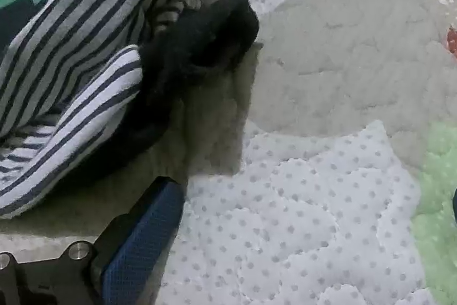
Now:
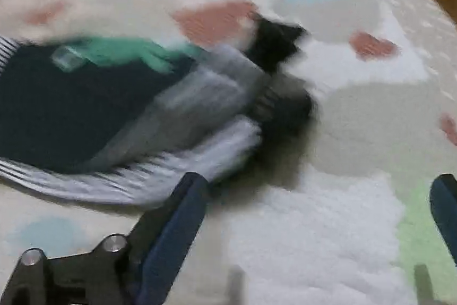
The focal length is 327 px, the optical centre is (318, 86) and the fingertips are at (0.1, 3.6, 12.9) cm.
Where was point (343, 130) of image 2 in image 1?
[304, 55]
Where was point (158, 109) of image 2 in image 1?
[14, 58]
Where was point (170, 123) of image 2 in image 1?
[30, 77]
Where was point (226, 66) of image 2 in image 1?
out of view
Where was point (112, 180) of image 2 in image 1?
out of view
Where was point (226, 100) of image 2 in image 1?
[104, 22]
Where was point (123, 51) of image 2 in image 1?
out of view
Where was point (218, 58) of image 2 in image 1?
out of view
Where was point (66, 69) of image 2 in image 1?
out of view
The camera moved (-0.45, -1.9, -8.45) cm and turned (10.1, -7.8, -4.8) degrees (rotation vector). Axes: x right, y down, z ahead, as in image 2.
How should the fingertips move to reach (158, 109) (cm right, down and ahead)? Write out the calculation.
Match in image 1: (14, 58)
Lens distortion: too large to triangulate
Depth by eye: about 18.2 cm
Right of the camera: about -9.7 cm
Down from the camera: about 1.4 cm
From the fingertips = (right, down, depth) - fingertips = (-9.7, 1.4, 18.2) - (0.1, 3.6, 12.9) = (-9.8, -2.2, 5.3) cm
Is that point where the fingertips would close? no
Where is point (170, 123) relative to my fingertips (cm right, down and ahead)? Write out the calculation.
Match in image 1: (30, 77)
Lens distortion: too large to triangulate
Depth by eye: about 18.2 cm
Right of the camera: about -8.9 cm
Down from the camera: about 2.2 cm
From the fingertips = (right, down, depth) - fingertips = (-8.9, 2.2, 18.2) - (0.1, 3.6, 12.9) = (-9.0, -1.4, 5.3) cm
Is that point where the fingertips would close? no
